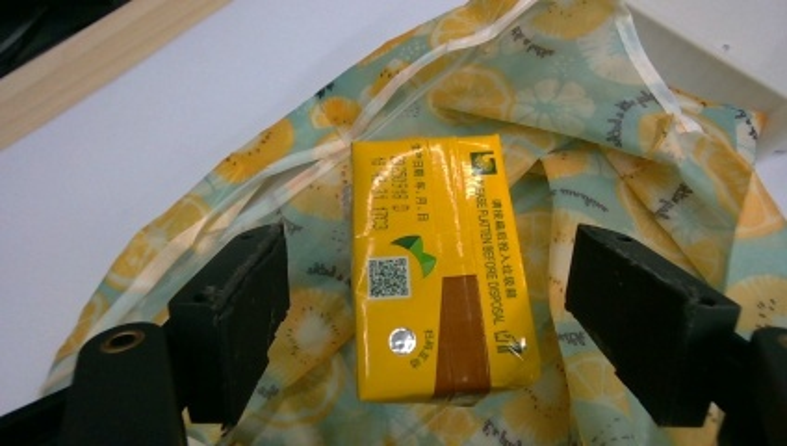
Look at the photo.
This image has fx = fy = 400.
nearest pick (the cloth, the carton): The carton.
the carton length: 2.5 inches.
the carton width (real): 1.6 inches.
